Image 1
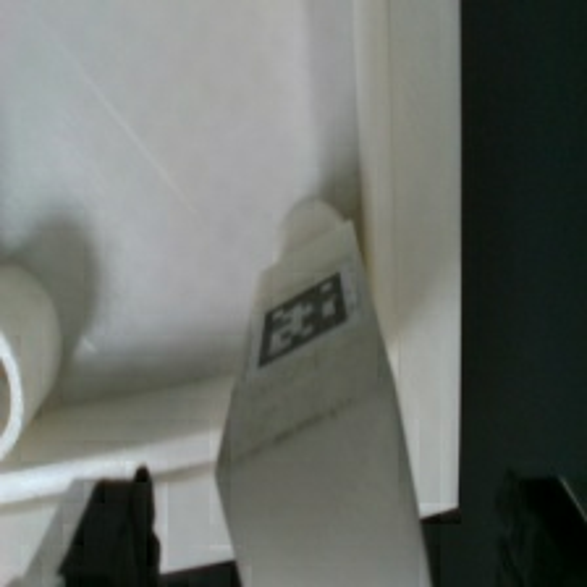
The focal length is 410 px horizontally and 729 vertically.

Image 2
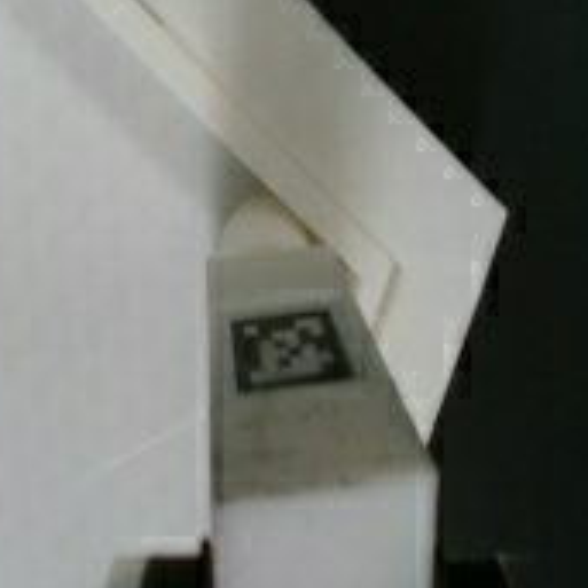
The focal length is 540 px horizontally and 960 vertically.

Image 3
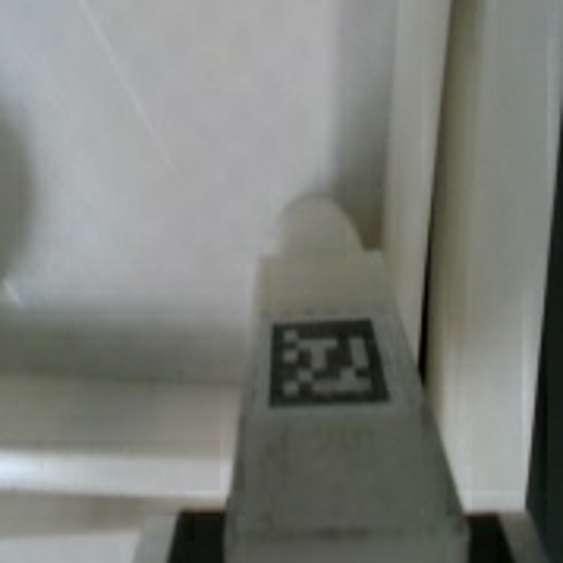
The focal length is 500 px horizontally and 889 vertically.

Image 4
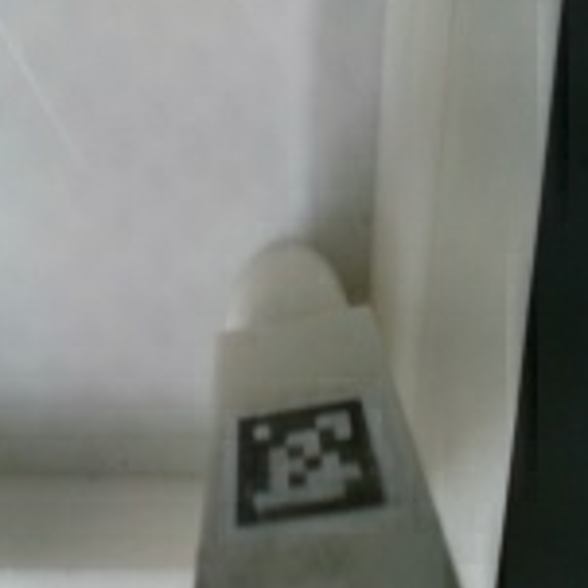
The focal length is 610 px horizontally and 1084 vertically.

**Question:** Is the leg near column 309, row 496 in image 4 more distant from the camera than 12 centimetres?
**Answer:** No

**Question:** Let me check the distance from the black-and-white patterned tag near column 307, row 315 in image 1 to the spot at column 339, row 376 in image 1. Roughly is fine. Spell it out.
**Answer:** Two centimetres

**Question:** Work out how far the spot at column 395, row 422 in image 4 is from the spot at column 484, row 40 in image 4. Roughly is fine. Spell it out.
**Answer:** Five centimetres

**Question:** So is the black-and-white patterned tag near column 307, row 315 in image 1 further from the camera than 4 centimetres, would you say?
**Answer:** Yes

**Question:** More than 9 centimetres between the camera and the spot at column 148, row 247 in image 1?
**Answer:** Yes

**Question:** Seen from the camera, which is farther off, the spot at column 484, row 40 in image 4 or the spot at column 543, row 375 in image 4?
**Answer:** The spot at column 543, row 375 in image 4

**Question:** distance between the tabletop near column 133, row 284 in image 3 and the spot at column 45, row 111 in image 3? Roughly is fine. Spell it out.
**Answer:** Three centimetres

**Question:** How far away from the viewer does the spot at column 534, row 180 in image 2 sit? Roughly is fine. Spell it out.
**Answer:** Seventeen centimetres

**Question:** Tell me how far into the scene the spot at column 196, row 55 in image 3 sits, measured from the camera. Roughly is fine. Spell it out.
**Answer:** Fourteen centimetres

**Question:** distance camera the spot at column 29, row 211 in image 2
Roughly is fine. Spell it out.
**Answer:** Sixteen centimetres

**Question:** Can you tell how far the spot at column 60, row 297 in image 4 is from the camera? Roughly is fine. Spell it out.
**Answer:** Fourteen centimetres

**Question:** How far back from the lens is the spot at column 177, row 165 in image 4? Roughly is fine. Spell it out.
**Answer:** Fourteen centimetres

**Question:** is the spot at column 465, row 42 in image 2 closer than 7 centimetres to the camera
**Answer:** No

